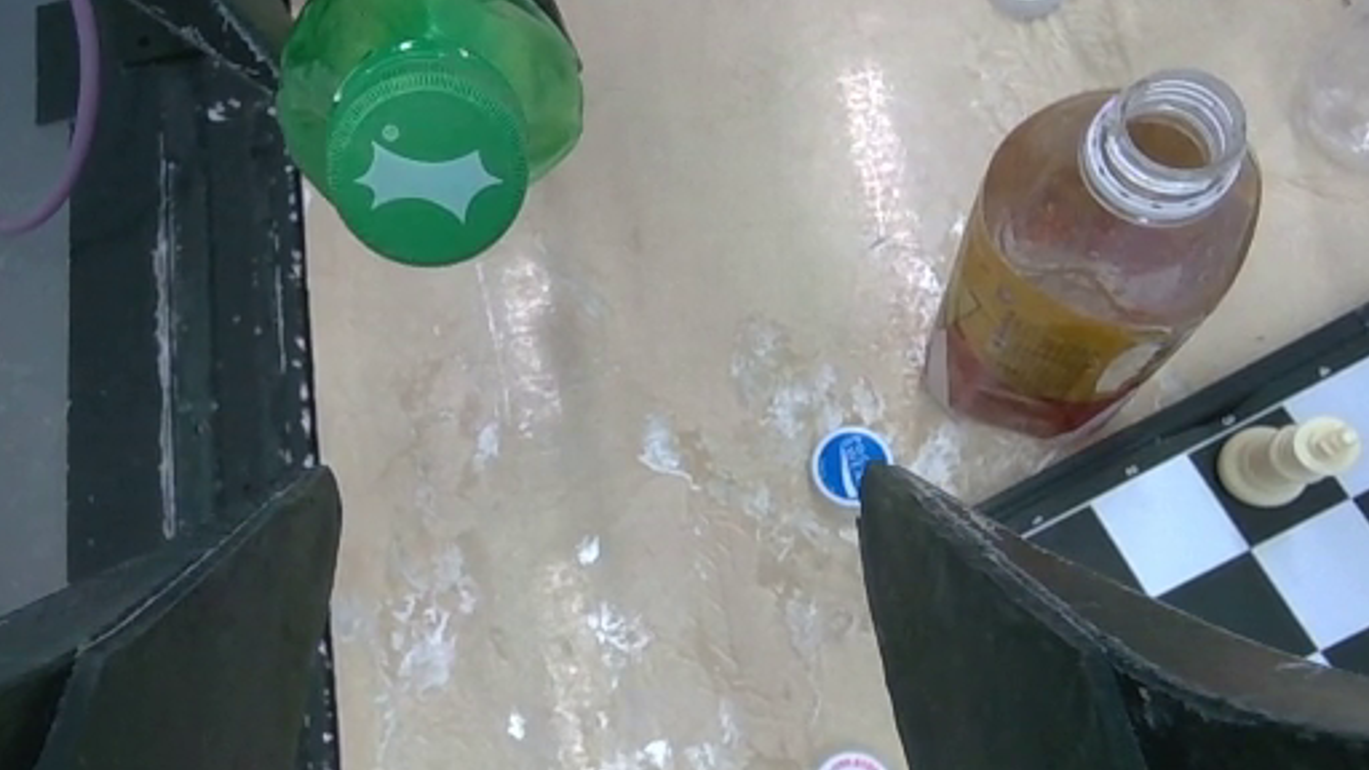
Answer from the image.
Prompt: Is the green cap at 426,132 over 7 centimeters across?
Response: No.

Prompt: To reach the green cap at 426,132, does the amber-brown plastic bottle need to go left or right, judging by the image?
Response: Left.

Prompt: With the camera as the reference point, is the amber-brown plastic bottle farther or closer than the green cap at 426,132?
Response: Farther.

